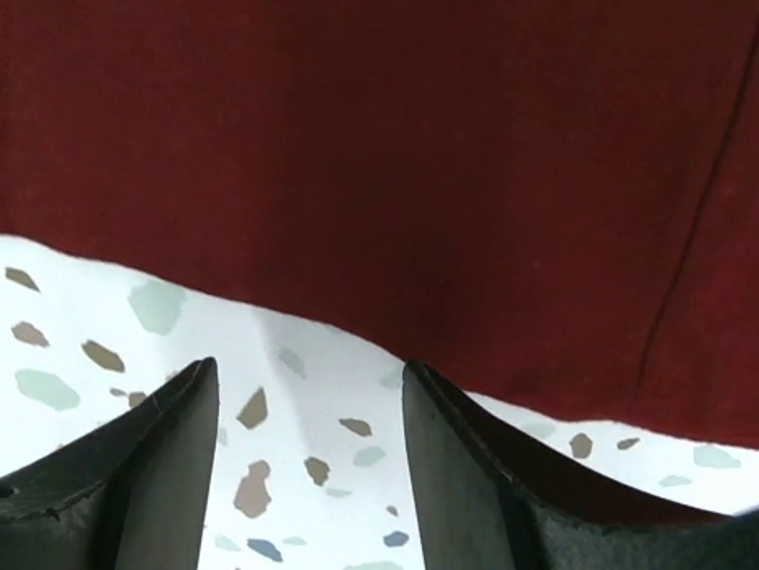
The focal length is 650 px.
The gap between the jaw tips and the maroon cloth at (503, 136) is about 6.8 cm.
